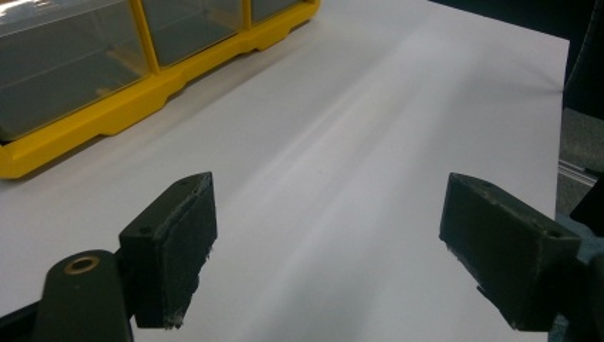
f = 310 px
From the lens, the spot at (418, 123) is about 30.7cm away.
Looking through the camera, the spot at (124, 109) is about 25.4cm away.
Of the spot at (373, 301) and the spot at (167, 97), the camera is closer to the spot at (373, 301).
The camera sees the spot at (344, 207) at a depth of 23.1cm.
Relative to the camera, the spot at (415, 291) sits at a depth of 19.5cm.
